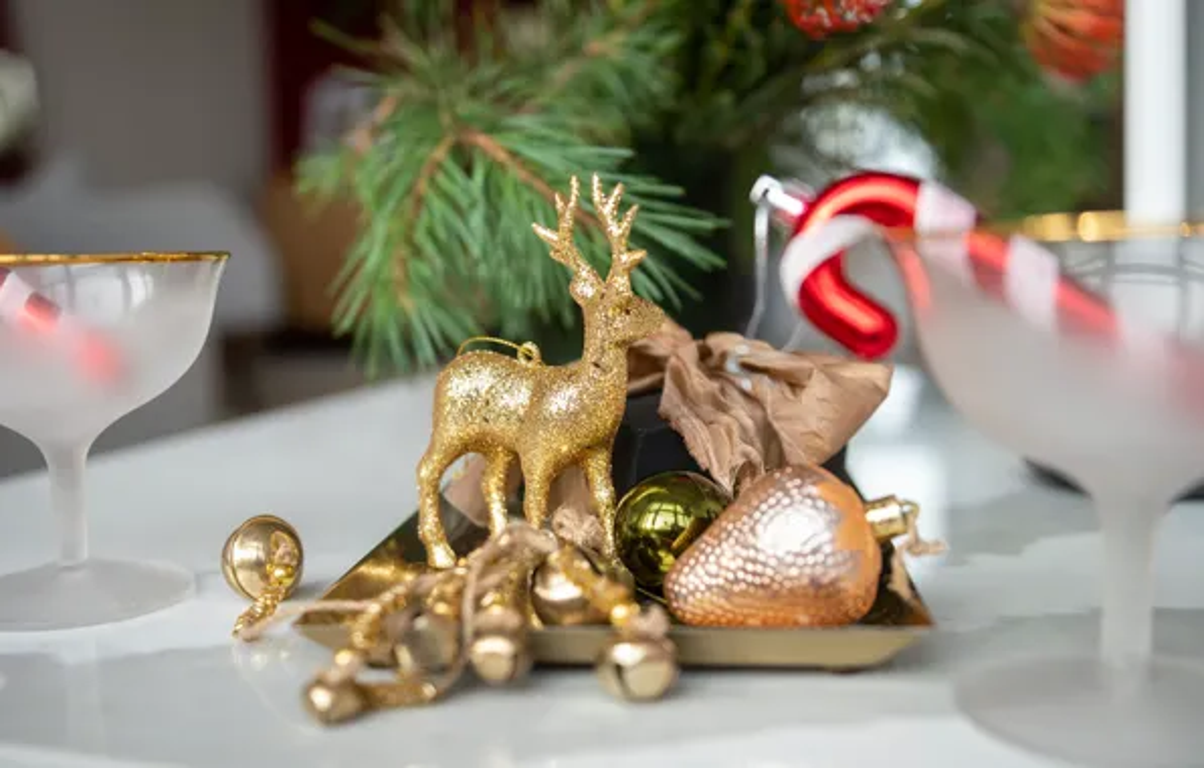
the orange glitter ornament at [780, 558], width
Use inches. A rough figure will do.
2 inches
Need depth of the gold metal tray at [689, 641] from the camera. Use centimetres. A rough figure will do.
56 centimetres
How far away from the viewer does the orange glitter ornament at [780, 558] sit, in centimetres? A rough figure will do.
56 centimetres
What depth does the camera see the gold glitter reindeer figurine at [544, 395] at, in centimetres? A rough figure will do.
63 centimetres
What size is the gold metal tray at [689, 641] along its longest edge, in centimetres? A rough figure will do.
18 centimetres
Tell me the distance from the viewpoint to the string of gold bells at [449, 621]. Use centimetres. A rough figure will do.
55 centimetres
